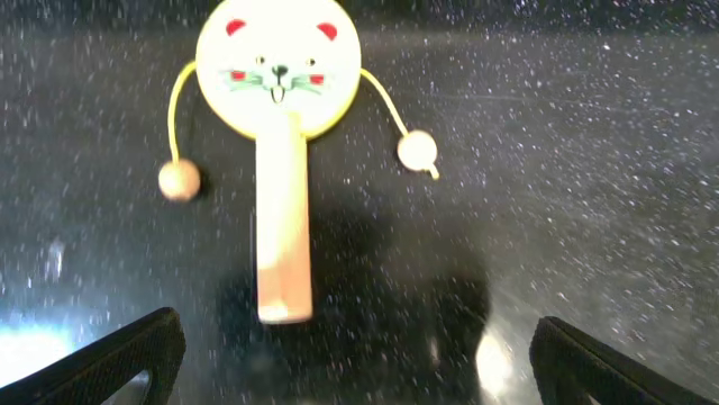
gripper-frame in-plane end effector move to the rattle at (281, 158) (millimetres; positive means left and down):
(+21, -39)
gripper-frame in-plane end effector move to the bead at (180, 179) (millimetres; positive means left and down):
(+53, -29)
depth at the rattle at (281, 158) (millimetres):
99
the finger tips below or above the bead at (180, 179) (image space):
below
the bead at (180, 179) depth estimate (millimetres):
109
